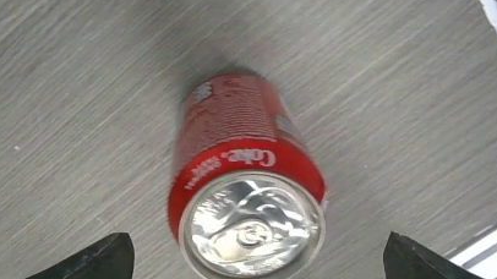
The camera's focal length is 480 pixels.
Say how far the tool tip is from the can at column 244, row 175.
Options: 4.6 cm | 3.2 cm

3.2 cm

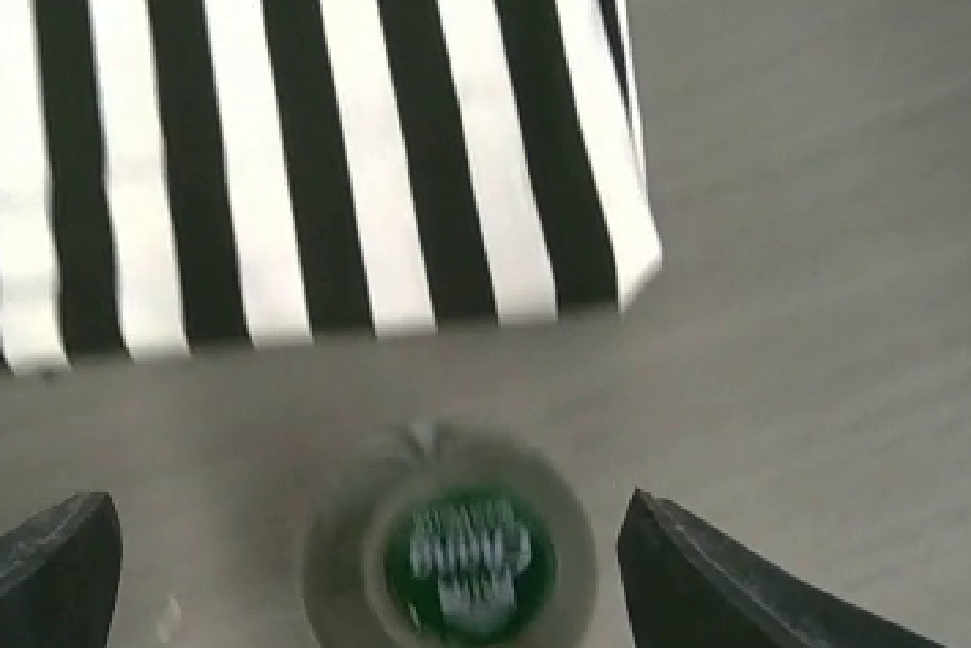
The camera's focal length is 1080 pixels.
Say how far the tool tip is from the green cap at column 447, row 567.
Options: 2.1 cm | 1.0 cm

2.1 cm

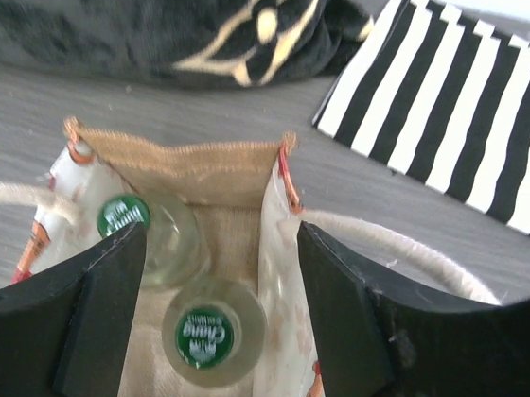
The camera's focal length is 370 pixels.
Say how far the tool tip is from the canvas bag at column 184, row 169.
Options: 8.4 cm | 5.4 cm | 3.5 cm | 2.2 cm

8.4 cm

